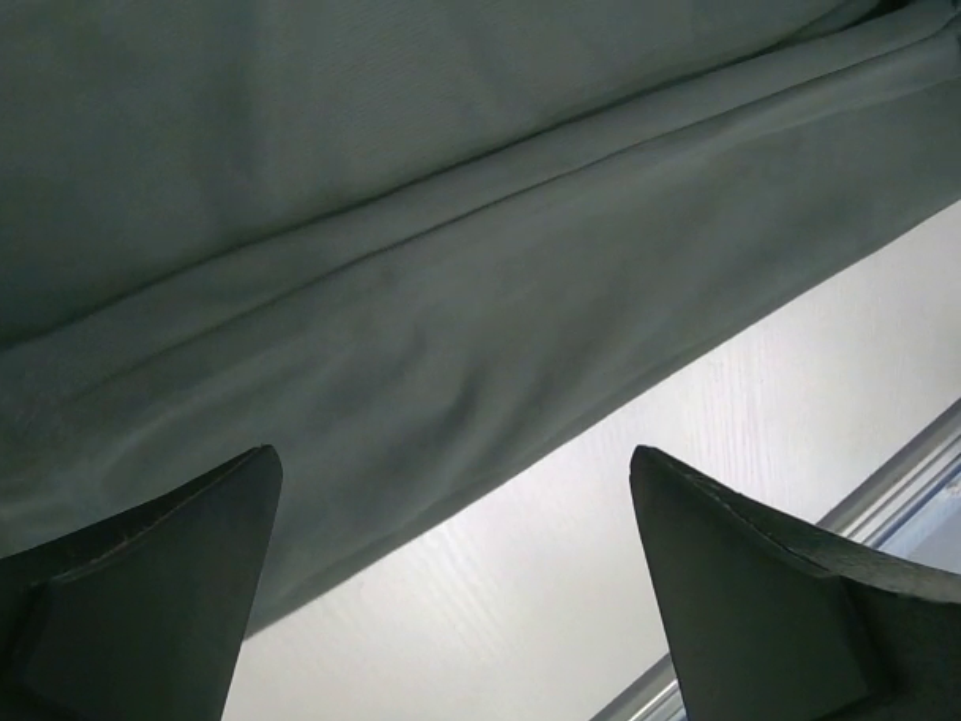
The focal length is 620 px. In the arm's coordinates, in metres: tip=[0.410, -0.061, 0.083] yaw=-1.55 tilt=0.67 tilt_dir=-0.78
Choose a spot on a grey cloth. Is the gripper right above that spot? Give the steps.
Grey cloth: at (418, 339)
Spot straight below the gripper: (353, 364)
Offset right in the image ~ 0.024 m
Offset up in the image ~ 0.004 m
Image right, in the arm's axes = (cos(yaw), sin(yaw)) = (cos(-1.55), sin(-1.55)) = (0.021, -1.000)
Image up, in the arm's axes = (-sin(yaw), cos(yaw)) = (1.000, 0.021)
Move = offset right * image right + offset up * image up = 0.024 * (0.021, -1.000) + 0.004 * (1.000, 0.021) = (0.005, -0.024) m
Goal = tip + move = (0.410, -0.061) + (0.005, -0.024) = (0.415, -0.085) m
Length of the move = sqrt(0.005**2 + (-0.024)**2) = 0.025 m
Lined up (within 0.02 m)? 0.025 >= 0.02, so no
